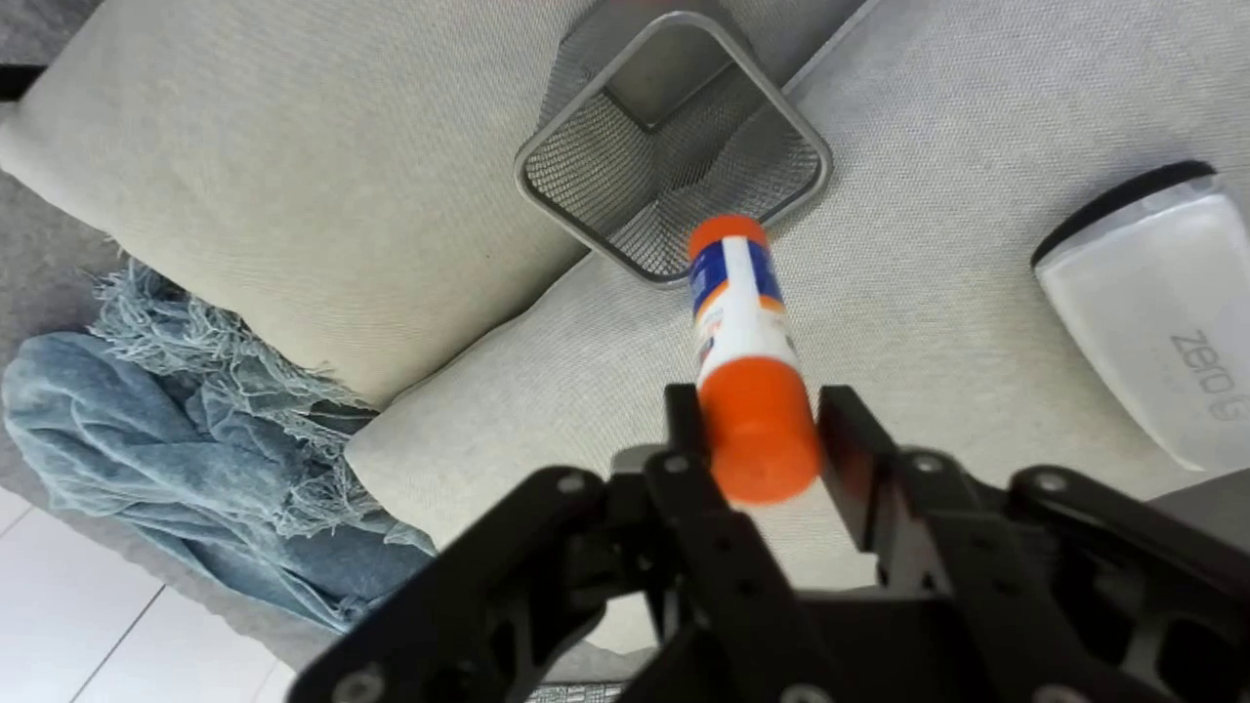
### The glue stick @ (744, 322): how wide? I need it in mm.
25 mm, roughly.

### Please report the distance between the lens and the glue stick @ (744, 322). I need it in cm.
Roughly 18.7 cm.

